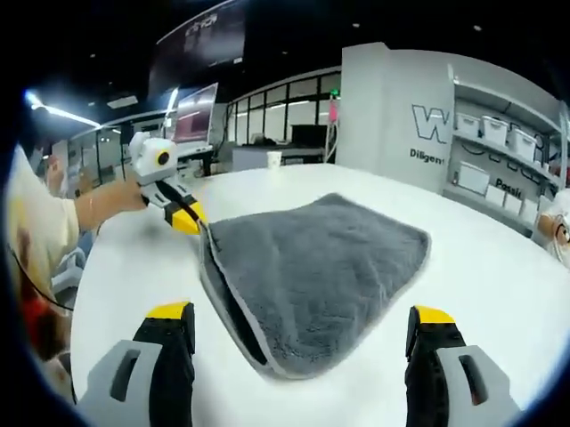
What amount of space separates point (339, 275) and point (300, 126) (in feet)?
13.063

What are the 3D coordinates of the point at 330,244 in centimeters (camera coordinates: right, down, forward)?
(5.2, 3.4, 27.8)

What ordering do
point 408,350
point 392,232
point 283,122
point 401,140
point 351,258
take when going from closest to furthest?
point 408,350 → point 351,258 → point 392,232 → point 401,140 → point 283,122

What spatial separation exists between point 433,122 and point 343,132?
1.366 meters

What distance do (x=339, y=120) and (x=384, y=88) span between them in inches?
34.74

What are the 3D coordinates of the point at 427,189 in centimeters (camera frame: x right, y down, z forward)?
(176.2, -42.3, 206.7)

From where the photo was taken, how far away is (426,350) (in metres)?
0.056

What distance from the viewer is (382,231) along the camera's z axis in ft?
1.039

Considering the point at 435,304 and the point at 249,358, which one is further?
the point at 435,304

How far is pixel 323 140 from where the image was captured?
318.2 centimetres

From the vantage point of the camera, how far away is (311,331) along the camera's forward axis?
146 mm

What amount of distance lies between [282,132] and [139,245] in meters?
4.812

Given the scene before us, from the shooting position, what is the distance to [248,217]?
1.090 ft

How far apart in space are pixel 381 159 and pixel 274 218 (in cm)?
254.7

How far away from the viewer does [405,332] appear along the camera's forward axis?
148mm

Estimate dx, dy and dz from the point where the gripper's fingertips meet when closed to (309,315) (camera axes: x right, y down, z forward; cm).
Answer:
(0.2, 3.4, 3.5)

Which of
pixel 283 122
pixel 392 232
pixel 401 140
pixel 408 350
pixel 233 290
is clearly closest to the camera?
pixel 408 350

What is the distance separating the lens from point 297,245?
270 millimetres

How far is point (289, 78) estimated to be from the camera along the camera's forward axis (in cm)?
347.8

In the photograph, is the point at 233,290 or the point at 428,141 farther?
the point at 428,141

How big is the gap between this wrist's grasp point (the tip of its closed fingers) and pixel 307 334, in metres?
0.046

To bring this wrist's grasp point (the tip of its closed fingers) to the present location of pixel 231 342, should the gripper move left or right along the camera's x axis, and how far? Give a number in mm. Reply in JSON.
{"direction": "left", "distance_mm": 70}

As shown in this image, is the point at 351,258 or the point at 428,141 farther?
the point at 428,141

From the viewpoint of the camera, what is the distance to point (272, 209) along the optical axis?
42.7cm

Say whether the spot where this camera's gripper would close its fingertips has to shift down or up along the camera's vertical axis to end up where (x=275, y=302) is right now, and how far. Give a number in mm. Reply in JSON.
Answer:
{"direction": "down", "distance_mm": 26}

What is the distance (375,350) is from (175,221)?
0.293m

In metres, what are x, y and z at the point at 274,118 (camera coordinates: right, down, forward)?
(-0.567, -2.771, 4.533)
